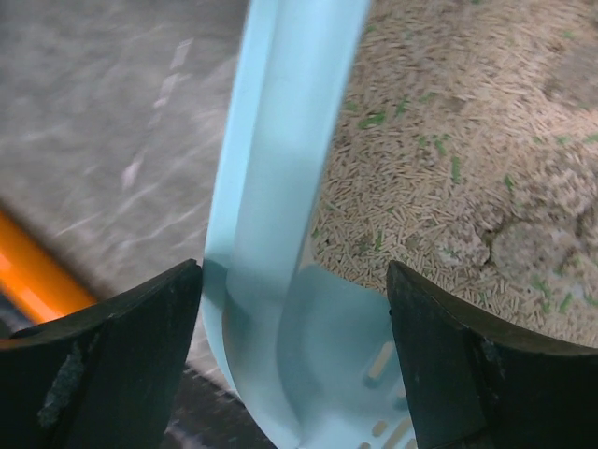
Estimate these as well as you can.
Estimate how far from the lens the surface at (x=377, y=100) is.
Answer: About 19.6 centimeters.
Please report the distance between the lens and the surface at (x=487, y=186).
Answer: About 19.4 centimeters.
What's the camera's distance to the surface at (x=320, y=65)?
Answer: About 9.6 centimeters.
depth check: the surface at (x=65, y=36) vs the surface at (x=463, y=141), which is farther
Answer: The surface at (x=65, y=36).
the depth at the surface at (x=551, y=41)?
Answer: About 17.2 centimeters.
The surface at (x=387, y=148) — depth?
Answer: About 20.1 centimeters.
